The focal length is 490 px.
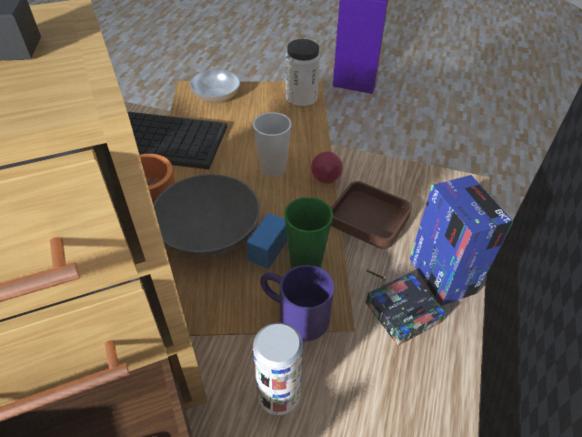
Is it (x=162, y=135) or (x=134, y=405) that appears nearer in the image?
(x=134, y=405)

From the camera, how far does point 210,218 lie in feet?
2.68

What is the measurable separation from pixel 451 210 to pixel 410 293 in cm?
14.2

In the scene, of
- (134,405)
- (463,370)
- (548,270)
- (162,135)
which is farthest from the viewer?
(162,135)

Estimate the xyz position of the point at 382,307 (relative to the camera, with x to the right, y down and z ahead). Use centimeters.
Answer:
(12.7, 12.3, 67.8)

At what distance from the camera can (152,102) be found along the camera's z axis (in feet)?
7.99

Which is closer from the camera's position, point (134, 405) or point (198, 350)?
point (134, 405)

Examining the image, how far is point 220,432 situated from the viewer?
0.59 meters

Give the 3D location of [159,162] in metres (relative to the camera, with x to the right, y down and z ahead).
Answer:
(-0.226, -0.096, 0.856)

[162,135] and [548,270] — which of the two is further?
[162,135]

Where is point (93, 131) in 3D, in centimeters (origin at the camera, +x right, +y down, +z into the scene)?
(-11.9, -5.2, 30.0)

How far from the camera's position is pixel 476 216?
613 mm

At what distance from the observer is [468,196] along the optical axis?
0.64 m

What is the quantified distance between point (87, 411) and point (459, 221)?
49.7cm

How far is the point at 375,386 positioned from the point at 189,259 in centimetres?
33.4

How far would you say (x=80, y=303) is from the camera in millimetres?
391

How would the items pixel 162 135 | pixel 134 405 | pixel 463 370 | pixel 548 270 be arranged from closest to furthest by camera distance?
pixel 134 405 → pixel 463 370 → pixel 548 270 → pixel 162 135

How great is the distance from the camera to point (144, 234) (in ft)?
1.23

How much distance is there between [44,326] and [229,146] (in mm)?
613

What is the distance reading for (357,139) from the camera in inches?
88.86

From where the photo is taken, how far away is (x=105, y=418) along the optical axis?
0.58 meters

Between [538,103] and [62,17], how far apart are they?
8.487 feet

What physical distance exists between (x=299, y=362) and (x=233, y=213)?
0.35 meters
